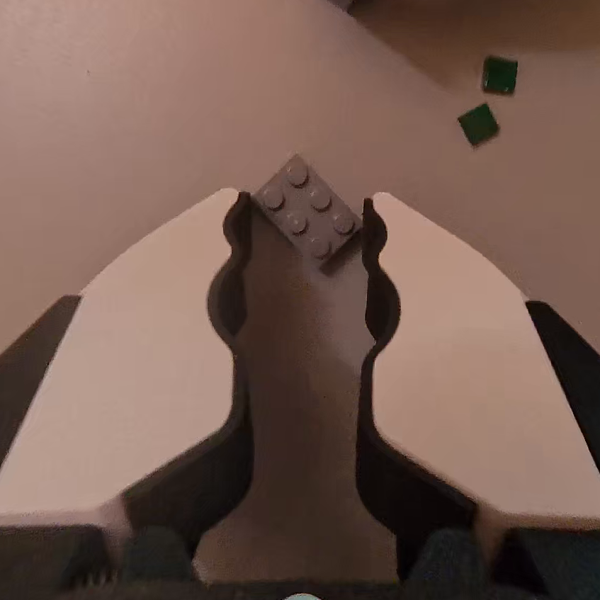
How far does the spot at [103, 200] lie from the point of view of this shot? (Unit: inches) Just the number. -> 5.7
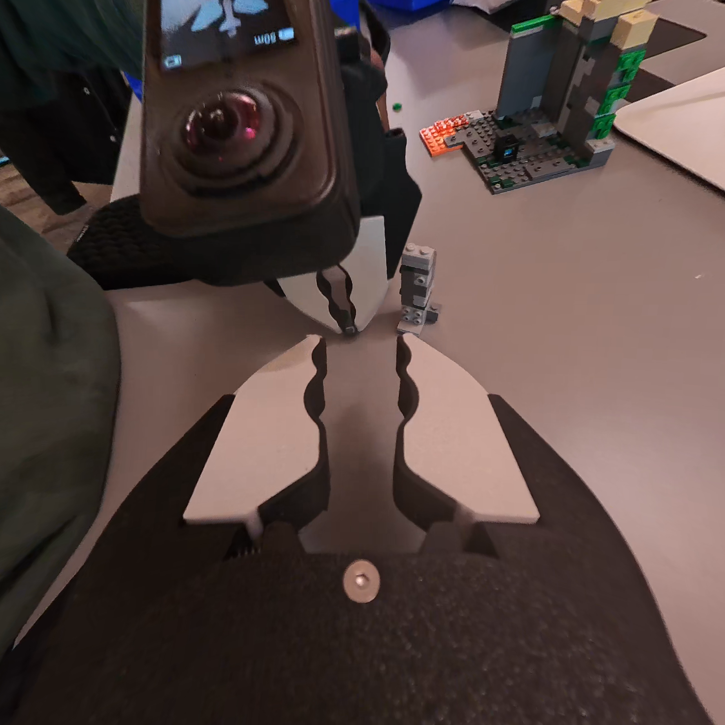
How far does the spot at [52, 42] lie from the point of view of this shot? (Unit: inches) Just the number. -> 8.4
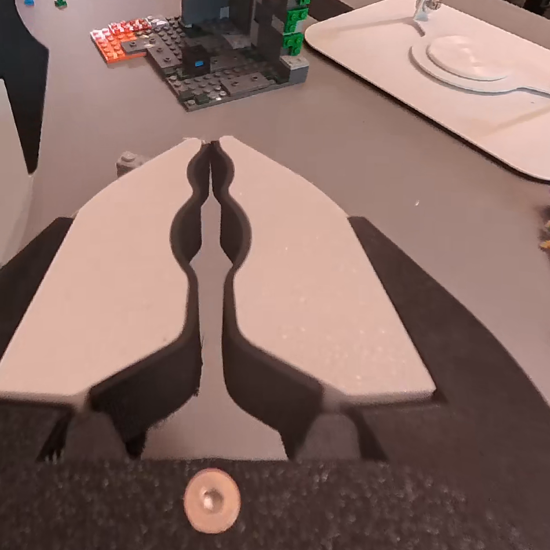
How far does the spot at [378, 315] lie from the point of view of this shot? (Unit: inches) Just the number. -> 3.2
